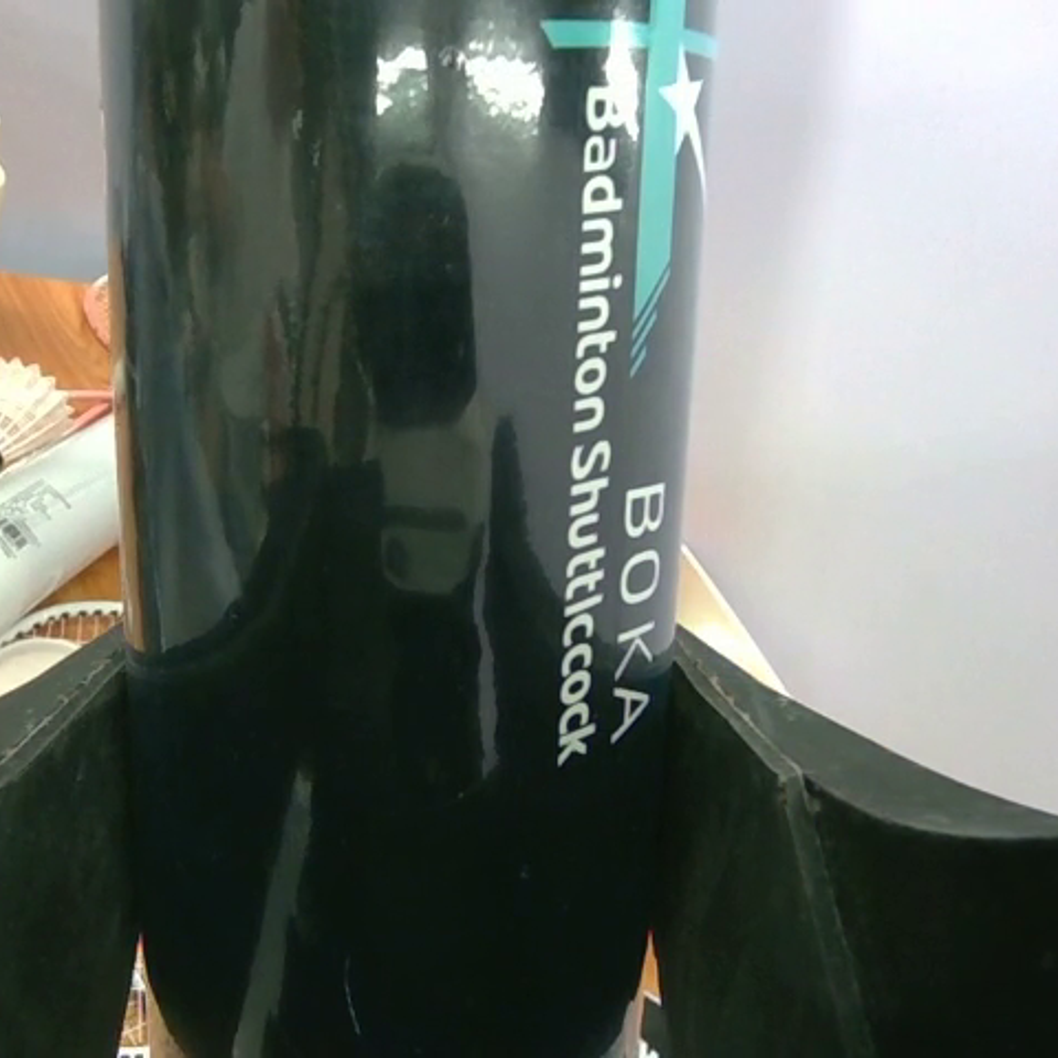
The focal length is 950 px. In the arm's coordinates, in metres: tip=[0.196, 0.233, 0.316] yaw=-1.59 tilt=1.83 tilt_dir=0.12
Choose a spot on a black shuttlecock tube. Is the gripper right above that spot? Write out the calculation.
Black shuttlecock tube: pixel (411, 166)
Where the gripper would land: below the image
Gap right in the image ≈ -0.028 m
Gap up in the image ≈ -0.034 m, after correcting for the viewing angle (in raw pixels, the point is above the landing spot)
Image right, in the arm's axes = (cos(yaw), sin(yaw)) = (cos(-1.59), sin(-1.59)) = (-0.019, -1.000)
Image up, in the arm's axes = (-sin(yaw), cos(yaw)) = (1.000, -0.019)
Move = gap right × image right + gap up × image up = -0.028 × (-0.019, -1.000) + (-0.034) × (1.000, -0.019) = (-0.033, 0.029) m
Target = tip + move = (0.196, 0.233) + (-0.033, 0.029) = (0.163, 0.262) m
Distance to move = √((-0.033)² + 0.029²) = 0.044 m
Lined up (within 0.02 m)? 0.044 ≥ 0.02, so no
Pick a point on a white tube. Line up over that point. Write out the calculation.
White tube: pixel (1, 549)
Where the gripper would land: below the image
Gap right in the image ≈ -0.094 m
Gap up in the image ≈ 0.252 m
Image right, in the arm's axes = (cos(yaw), sin(yaw)) = (cos(-1.59), sin(-1.59)) = (-0.019, -1.000)
Image up, in the arm's axes = (-sin(yaw), cos(yaw)) = (1.000, -0.019)
Move = gap right × image right + gap up × image up = -0.094 × (-0.019, -1.000) + 0.252 × (1.000, -0.019) = (0.254, 0.089) m
Target = tip + move = (0.196, 0.233) + (0.254, 0.089) = (0.450, 0.322) m
Distance to move = √(0.254² + 0.089²) = 0.269 m
Lined up before the move (within 0.02 m)? 0.269 ≥ 0.02, so no
